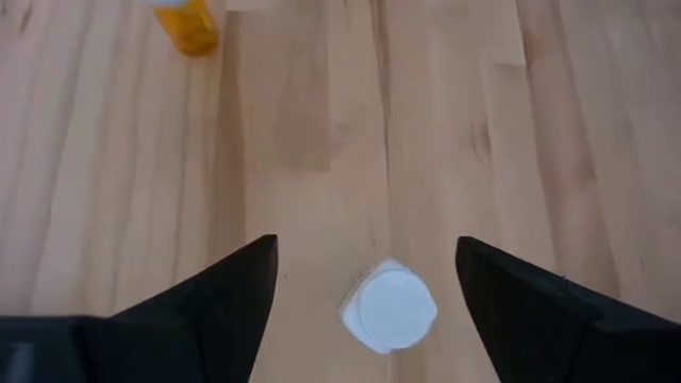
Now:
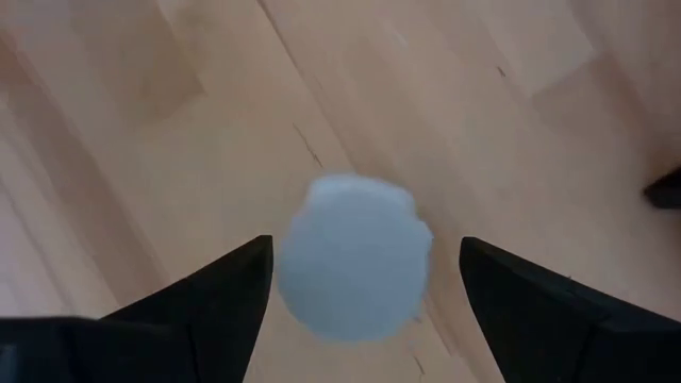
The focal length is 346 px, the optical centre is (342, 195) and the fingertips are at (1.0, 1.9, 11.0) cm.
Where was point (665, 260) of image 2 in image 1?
out of view
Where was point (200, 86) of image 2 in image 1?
[328, 166]
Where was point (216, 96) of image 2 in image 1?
[335, 177]
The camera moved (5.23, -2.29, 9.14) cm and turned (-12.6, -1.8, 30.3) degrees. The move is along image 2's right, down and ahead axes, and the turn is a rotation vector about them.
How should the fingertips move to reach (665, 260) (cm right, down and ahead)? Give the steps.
Match in image 1: out of view, so can't triangulate
Depth ~ 16.5 cm
Right of the camera ~ 15.6 cm
Down from the camera ~ 3.1 cm
Offset = (right, down, depth) - fingertips = (15.6, 3.1, 16.5) - (1.0, 1.9, 11.0) = (14.6, 1.2, 5.5) cm
If I closed now, would that point be between the fingertips? no
